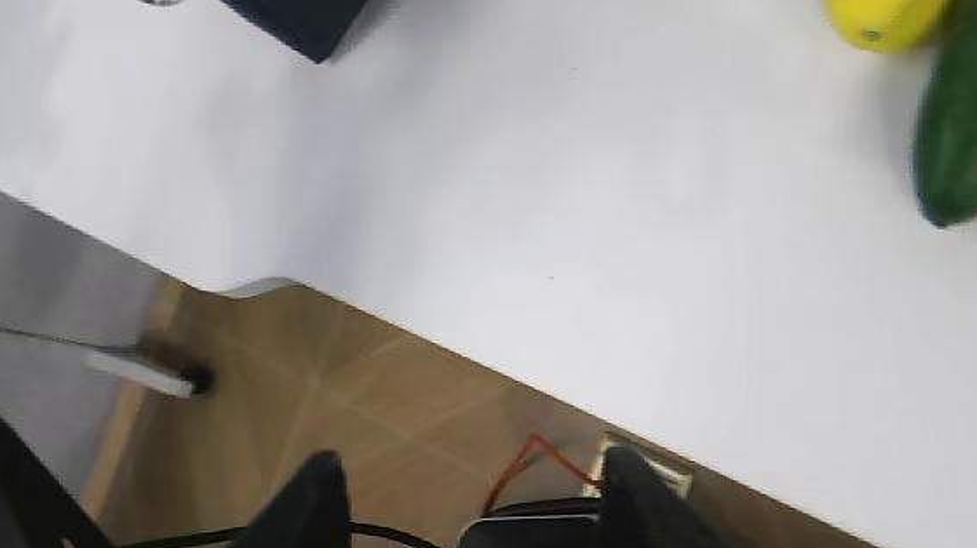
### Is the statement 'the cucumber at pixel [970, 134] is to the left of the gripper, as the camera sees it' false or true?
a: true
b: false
b: false

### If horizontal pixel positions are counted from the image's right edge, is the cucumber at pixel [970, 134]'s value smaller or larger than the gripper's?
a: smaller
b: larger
a: smaller

